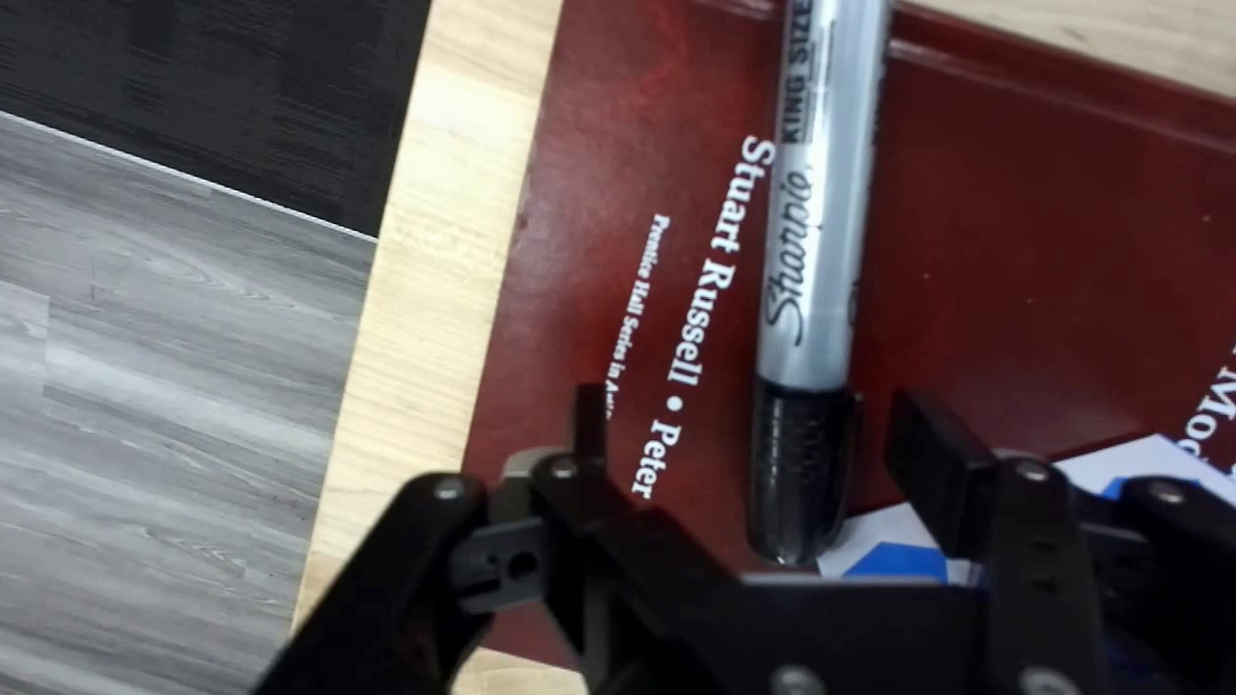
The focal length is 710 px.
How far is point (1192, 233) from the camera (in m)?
0.164
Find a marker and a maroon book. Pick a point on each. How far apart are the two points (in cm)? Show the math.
Marker: at (804, 428), depth ≈ 16.1 cm
Maroon book: at (1049, 292), depth ≈ 17.0 cm
Gap across the image ≈ 6.9 cm
Depth gap = 17.0 - 16.1 = 0.9 cm
Straight-line distance = sqrt(gap across the image^2 + depth gap^2) = sqrt(6.9^2 + 0.9^2) = 7.0 cm
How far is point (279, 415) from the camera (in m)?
1.201
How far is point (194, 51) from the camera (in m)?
1.026
